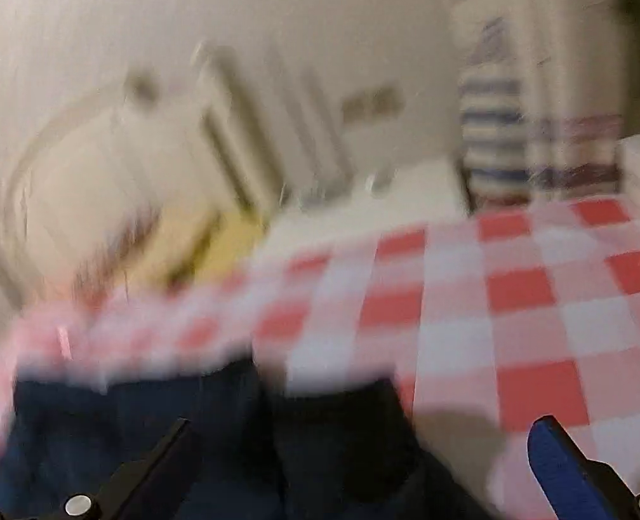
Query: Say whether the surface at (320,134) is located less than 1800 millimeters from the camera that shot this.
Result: yes
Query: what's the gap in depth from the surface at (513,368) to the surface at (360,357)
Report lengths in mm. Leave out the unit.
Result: 71
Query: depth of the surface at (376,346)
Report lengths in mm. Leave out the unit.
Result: 316
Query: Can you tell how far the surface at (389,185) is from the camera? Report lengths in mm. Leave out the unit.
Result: 1040
